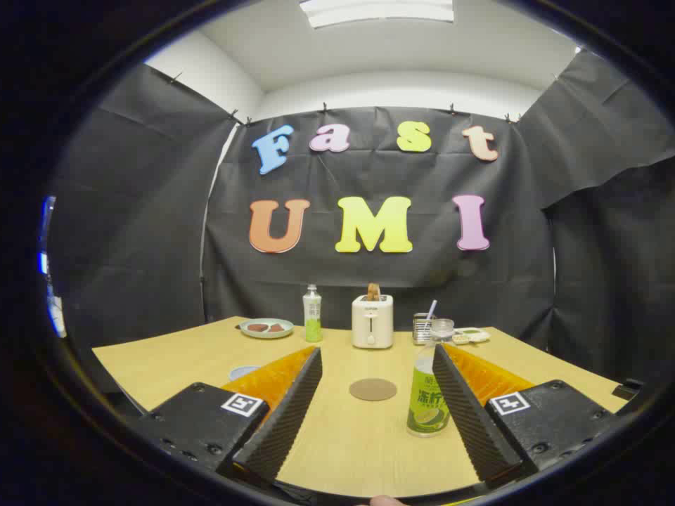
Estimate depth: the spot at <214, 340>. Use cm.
60.0 centimeters
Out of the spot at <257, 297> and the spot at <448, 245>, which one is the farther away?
the spot at <257, 297>
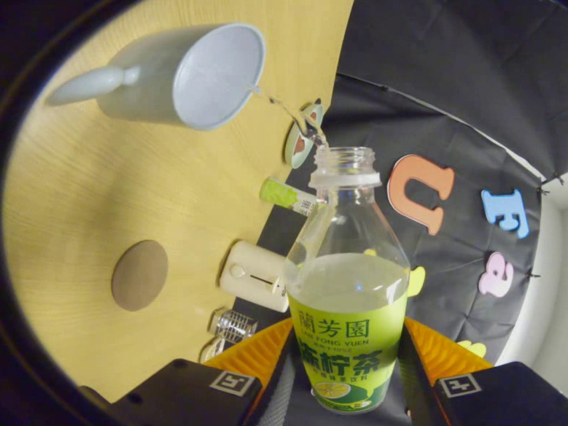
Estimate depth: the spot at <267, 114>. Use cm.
49.2 centimeters
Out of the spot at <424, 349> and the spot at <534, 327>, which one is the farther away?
the spot at <534, 327>
